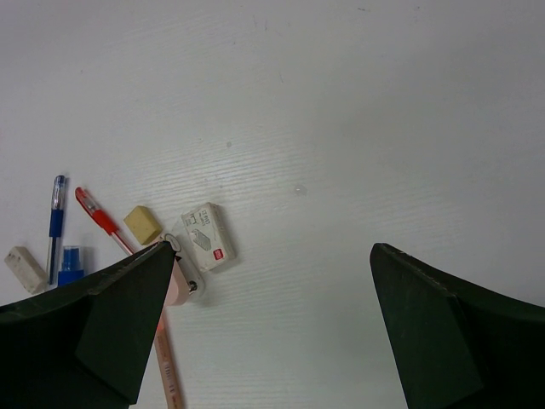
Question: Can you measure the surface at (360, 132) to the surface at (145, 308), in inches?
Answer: 8.9 inches or so.

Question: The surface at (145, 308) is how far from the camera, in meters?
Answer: Maybe 0.120 meters.

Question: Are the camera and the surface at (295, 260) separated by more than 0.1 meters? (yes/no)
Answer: yes

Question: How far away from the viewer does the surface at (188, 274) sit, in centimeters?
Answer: 30.3 centimeters, roughly.

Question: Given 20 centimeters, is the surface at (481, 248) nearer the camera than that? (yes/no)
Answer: no

